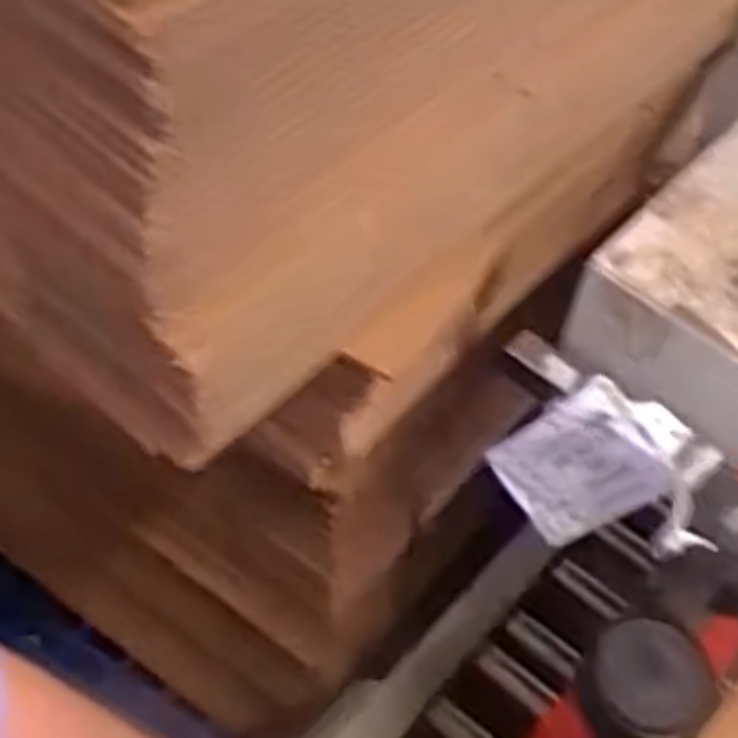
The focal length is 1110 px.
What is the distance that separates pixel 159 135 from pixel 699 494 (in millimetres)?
348

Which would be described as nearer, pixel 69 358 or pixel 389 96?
pixel 389 96

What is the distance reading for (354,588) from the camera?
0.995m

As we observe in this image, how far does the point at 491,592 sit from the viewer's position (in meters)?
1.014

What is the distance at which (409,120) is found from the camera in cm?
55.5

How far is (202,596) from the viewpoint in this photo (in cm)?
112.8

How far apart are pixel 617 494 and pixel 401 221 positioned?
0.667 ft

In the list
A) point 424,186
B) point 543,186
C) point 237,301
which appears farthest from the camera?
point 543,186

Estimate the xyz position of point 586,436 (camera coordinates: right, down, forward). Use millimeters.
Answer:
(124, 38, 628)

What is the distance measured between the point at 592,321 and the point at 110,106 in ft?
1.110

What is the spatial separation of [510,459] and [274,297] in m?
0.200

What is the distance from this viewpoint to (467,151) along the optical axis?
2.009ft

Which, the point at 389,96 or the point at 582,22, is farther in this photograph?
the point at 582,22

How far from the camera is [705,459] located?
593 millimetres

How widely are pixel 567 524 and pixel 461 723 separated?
34.4 cm

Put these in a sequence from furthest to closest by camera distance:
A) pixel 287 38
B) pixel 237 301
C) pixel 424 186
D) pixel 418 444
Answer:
pixel 418 444 > pixel 424 186 > pixel 237 301 > pixel 287 38

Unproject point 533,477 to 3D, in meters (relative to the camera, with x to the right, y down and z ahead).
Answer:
(0.100, 0.066, 0.673)

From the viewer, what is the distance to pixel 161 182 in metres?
0.446

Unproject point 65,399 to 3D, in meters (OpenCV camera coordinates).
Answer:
(-0.302, 0.029, 1.171)

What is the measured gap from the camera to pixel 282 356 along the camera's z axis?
57.8 centimetres

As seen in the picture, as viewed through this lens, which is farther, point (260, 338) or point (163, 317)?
point (260, 338)

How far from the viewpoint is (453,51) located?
0.550 metres

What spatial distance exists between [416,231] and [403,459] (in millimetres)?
359
